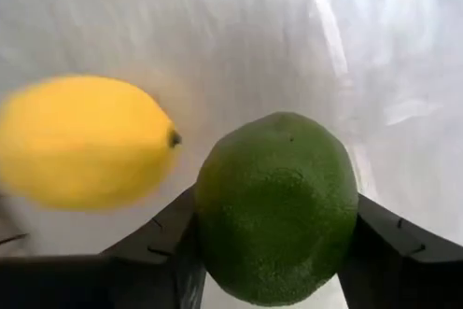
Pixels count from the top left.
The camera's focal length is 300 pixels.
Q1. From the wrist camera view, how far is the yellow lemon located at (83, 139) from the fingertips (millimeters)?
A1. 64 mm

